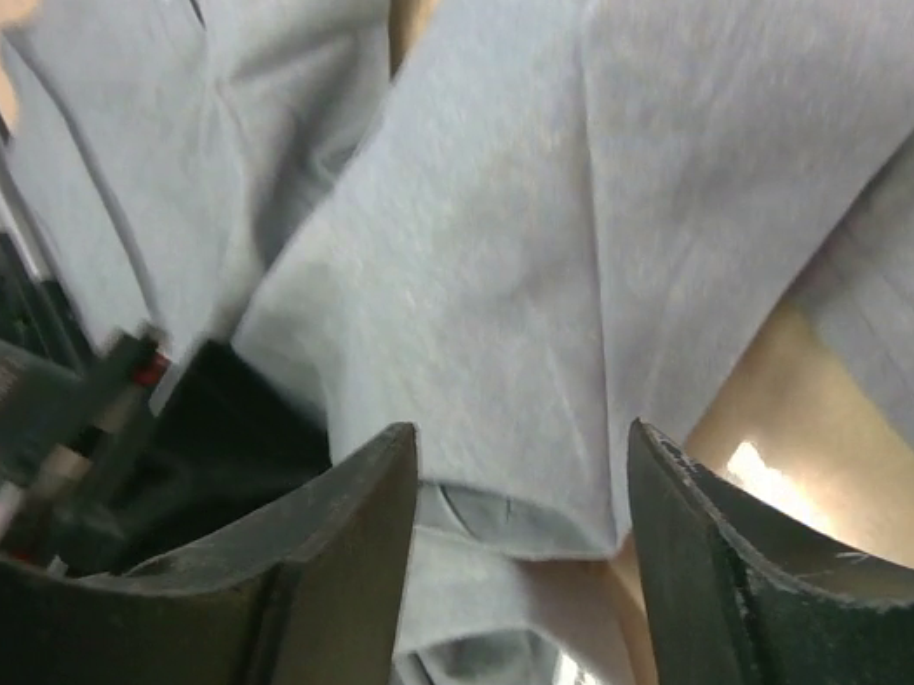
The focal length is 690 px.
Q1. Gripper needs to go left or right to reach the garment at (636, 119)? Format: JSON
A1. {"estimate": "right"}

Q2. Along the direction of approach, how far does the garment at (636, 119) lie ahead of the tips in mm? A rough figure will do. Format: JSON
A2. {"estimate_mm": 81}

